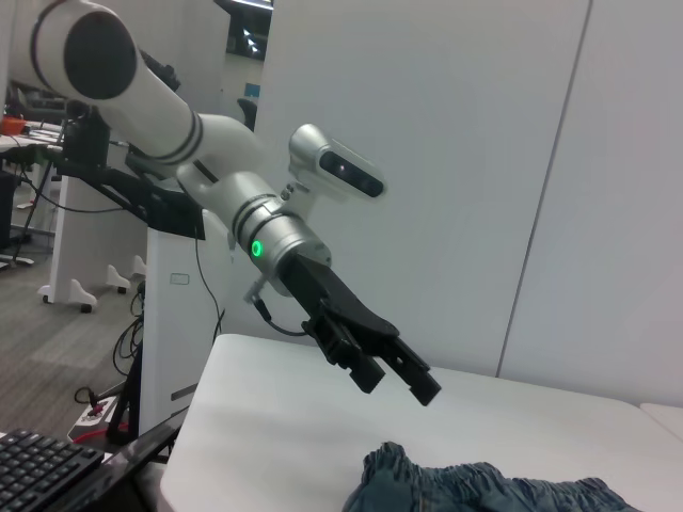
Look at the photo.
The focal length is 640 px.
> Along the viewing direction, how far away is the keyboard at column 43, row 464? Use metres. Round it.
~0.80 m.
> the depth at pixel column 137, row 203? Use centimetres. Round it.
~156 cm.
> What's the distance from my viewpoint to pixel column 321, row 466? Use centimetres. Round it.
~56 cm.
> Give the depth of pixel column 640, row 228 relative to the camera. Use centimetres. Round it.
~86 cm.
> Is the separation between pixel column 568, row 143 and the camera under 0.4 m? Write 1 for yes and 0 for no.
0
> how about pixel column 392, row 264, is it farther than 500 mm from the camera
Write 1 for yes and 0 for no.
1
